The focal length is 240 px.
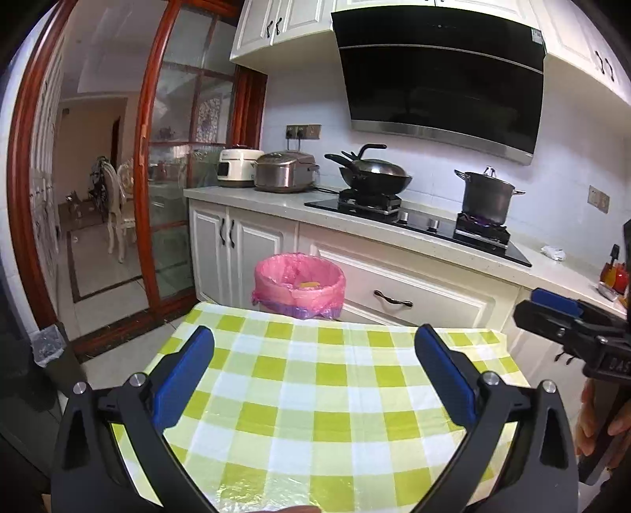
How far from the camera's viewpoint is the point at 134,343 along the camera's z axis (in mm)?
1098

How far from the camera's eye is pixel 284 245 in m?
0.89

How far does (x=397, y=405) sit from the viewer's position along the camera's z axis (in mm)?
340

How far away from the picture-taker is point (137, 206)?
1.03 metres

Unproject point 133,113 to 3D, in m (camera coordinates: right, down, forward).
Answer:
(-2.710, -2.192, 2.375)

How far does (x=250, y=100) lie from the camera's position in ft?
4.57

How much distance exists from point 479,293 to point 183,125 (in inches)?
64.28

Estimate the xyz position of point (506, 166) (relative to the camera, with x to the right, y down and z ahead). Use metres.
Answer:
(0.897, -0.435, 0.810)

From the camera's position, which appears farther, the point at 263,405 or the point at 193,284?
the point at 193,284

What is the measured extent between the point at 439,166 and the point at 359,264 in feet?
2.31

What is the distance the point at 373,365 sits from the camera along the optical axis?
0.44 metres

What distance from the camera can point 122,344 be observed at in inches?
41.62

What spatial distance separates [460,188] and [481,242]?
0.46m

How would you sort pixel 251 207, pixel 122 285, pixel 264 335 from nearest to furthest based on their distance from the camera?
pixel 264 335 < pixel 251 207 < pixel 122 285

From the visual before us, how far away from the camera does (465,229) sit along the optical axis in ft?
2.33

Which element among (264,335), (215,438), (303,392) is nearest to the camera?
(215,438)

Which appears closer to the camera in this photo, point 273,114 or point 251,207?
point 251,207

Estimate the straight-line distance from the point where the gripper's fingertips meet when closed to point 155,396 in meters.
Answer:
0.09

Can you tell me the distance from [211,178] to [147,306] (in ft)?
3.31

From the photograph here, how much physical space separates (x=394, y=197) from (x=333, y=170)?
0.49 m

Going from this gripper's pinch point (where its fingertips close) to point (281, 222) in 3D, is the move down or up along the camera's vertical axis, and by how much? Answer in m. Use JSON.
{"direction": "up", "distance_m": 0.169}

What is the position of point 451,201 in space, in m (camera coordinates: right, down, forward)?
(0.659, -0.284, 1.017)

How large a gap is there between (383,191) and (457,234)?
322mm

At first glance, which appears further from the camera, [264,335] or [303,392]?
[264,335]

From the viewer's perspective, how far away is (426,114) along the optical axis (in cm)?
83.4

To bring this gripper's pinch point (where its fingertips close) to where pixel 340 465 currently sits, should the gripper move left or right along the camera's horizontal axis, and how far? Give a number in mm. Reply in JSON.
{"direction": "right", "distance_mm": 34}

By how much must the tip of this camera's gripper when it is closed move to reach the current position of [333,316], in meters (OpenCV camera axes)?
(0.048, 0.110, 0.481)
